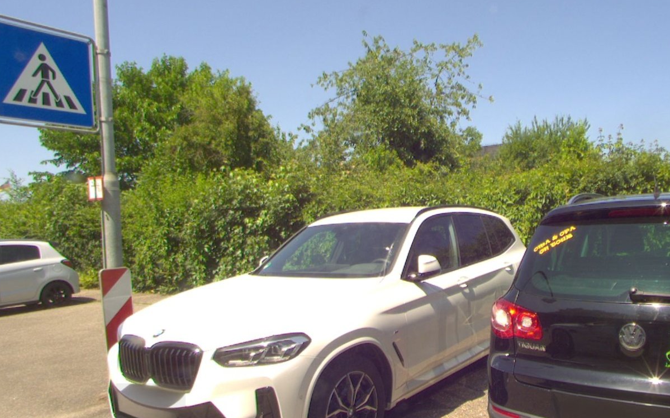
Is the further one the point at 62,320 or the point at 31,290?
the point at 31,290

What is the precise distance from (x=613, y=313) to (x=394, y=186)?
7.87 m

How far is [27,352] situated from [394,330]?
625cm

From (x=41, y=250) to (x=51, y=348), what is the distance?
4.85 m

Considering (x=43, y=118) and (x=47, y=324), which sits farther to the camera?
(x=47, y=324)

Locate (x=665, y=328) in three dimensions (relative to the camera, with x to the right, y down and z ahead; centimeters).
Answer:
(140, 48, 212)

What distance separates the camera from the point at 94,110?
17.5 feet

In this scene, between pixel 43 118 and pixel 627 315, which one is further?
pixel 43 118

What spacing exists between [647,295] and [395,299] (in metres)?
1.98

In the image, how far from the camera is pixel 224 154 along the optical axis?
56.2ft

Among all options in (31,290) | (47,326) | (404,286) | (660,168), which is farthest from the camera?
(31,290)

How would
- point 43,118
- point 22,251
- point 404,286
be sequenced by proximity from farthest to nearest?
point 22,251 > point 43,118 > point 404,286

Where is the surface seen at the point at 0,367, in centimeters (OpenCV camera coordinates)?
(-402, 188, 720)

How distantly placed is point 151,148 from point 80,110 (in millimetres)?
22172

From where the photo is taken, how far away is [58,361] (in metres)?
7.27

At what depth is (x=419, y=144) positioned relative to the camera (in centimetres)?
1650

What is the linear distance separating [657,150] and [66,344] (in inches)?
350

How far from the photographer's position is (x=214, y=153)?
17.4m

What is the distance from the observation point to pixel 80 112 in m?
5.25

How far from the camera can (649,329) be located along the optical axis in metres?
2.18

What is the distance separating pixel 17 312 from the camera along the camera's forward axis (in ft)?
40.0

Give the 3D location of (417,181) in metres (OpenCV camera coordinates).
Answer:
(1.76, -0.56, 11.43)

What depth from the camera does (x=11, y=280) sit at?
11.9 metres
